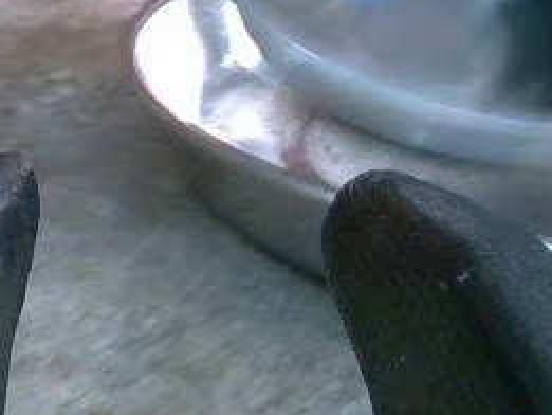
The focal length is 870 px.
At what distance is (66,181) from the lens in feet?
0.748

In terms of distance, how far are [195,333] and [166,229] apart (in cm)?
3.9

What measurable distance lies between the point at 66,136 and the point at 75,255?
0.202 ft

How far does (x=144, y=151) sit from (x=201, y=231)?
43mm

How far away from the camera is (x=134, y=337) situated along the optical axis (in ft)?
0.579

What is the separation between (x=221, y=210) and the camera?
21.3 centimetres

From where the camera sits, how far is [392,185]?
0.100 metres

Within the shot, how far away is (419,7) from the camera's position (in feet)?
0.819

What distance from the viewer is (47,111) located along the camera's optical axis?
0.264 metres

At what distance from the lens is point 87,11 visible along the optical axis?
0.352 meters

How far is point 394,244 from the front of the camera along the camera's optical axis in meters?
0.092

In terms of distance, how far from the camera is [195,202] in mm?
222

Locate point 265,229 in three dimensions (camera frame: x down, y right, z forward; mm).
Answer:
(5, -3, 201)

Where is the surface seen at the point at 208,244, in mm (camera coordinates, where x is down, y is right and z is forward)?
(9, -16, 207)

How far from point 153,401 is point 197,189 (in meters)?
0.070

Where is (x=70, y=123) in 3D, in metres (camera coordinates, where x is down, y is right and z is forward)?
(-0.025, -0.062, 0.257)

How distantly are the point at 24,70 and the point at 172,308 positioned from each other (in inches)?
5.67

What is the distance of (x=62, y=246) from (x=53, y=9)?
18.3 cm
